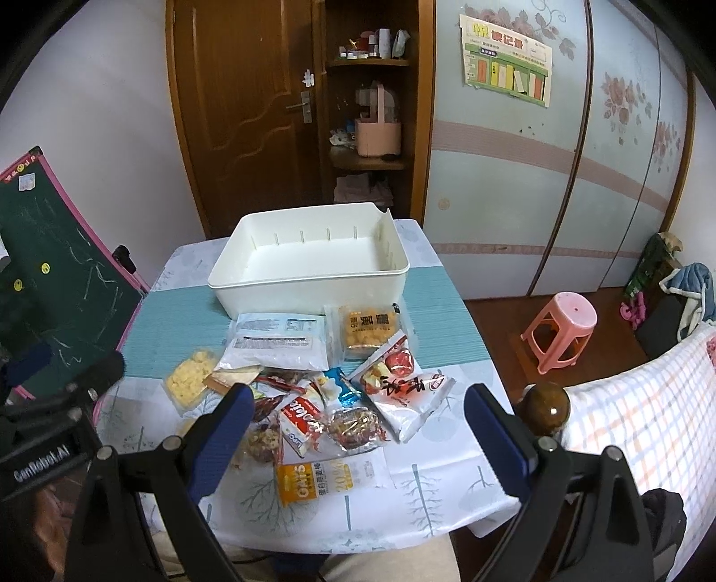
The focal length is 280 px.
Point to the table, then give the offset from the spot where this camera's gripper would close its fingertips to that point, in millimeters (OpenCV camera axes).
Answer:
[448,314], offset (148, -27, 315)

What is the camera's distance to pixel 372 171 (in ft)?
4.62

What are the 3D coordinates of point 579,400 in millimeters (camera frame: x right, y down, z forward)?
(509, 212, 454)

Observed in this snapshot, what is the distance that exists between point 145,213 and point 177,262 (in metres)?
0.80

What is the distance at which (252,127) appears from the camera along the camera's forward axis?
3.998 ft

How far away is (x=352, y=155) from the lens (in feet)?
3.42

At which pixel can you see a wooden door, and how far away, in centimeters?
(251,112), 115.2 centimeters

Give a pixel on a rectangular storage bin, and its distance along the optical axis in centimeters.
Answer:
(309, 264), 54.5 centimeters

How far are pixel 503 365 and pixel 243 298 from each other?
1.15 m

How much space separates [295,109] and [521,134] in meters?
1.14

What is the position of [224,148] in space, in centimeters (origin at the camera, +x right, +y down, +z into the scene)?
(-79.8, -94.6, 128.0)

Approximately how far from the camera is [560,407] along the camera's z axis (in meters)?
0.39

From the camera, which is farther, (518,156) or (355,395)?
(518,156)

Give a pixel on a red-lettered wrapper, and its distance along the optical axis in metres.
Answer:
(302,417), 0.311 metres

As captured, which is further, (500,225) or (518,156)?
(500,225)

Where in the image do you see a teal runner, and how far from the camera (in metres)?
(179,318), 0.448 metres

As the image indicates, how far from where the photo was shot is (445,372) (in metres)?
0.37

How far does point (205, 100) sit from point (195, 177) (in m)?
0.51

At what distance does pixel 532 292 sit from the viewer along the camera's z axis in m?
1.41

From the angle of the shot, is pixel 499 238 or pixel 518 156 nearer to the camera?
pixel 518 156

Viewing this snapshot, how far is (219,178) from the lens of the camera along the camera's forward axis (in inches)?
55.57

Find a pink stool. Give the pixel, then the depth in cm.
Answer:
(564, 327), 92.0 cm

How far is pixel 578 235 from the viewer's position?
1.12 meters
